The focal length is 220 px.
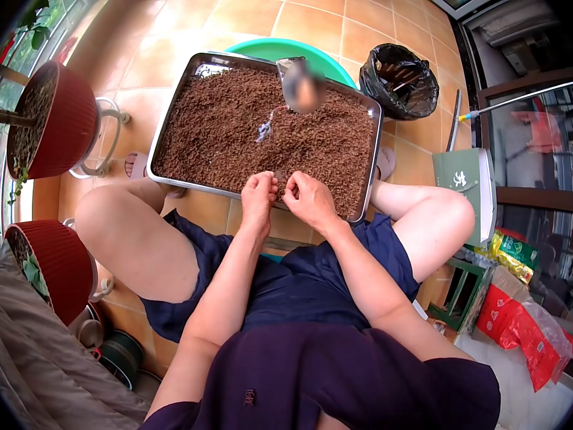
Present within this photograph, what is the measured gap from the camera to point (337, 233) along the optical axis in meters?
0.396

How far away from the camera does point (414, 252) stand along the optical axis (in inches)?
15.03

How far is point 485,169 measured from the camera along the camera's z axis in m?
0.637

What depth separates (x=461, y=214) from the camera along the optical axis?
34.1 centimetres

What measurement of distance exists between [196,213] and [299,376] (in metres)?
0.619

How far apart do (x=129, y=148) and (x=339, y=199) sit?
0.748 metres

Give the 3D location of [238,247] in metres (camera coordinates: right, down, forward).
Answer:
(-0.085, 0.056, 0.380)

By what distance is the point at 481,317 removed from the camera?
23.18 inches

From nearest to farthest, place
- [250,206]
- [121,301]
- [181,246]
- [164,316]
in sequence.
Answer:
[164,316], [181,246], [250,206], [121,301]

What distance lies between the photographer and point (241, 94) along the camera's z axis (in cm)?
50.3

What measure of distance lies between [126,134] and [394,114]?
3.035 feet

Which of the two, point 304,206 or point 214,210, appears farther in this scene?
point 214,210

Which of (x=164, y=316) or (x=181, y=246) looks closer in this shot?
(x=164, y=316)

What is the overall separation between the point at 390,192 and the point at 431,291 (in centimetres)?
63.2

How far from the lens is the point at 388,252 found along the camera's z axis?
41.3 centimetres

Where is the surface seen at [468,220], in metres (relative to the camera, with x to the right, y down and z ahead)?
(0.374, 0.009, 0.340)

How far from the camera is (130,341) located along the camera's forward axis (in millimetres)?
638

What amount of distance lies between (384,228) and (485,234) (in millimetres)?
721

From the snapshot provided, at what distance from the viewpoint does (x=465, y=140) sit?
2.993ft

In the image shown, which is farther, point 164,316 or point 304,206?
point 304,206

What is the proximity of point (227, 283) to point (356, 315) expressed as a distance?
0.235 meters

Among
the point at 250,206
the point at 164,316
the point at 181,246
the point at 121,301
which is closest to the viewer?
the point at 164,316

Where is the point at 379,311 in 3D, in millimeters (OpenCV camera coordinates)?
(167, 173, 344)
